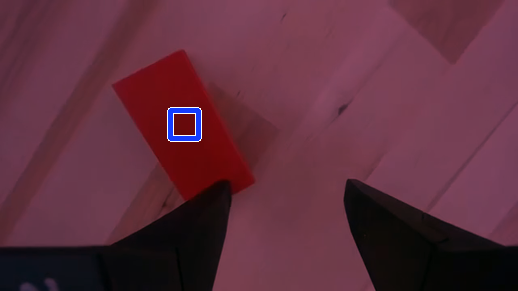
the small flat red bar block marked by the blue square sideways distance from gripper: 38mm left
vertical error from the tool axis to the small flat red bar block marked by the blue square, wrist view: 31mm up
